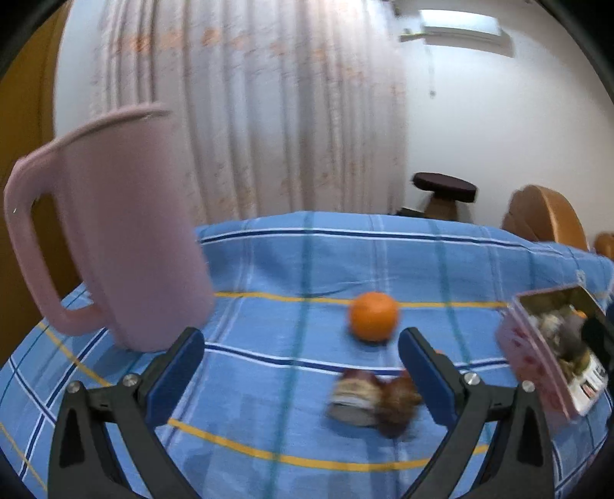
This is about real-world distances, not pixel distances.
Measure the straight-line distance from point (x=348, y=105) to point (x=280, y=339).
~153.2 cm
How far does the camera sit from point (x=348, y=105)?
Maybe 124.2 cm.
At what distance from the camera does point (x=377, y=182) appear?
Somewhere near 182.7 cm.
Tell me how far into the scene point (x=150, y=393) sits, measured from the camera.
5.8 cm, roughly.
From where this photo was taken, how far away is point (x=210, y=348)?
Roughly 19.2 cm from the viewpoint.
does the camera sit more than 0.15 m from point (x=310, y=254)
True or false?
true
